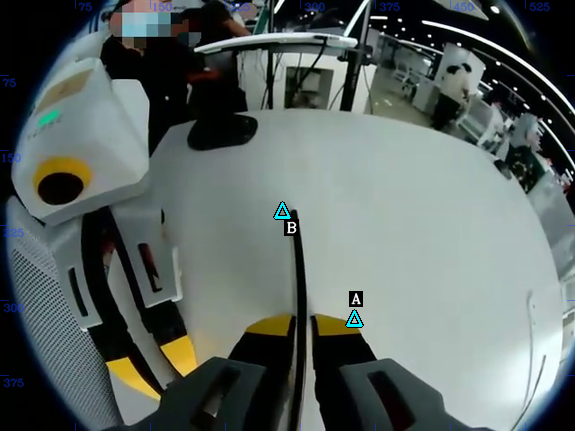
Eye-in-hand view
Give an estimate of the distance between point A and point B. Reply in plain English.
Measured in 3D, the distance from point A to point B is 0.112 m.
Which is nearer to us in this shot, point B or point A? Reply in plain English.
Checking point B against point A, the one with less depth is point A.
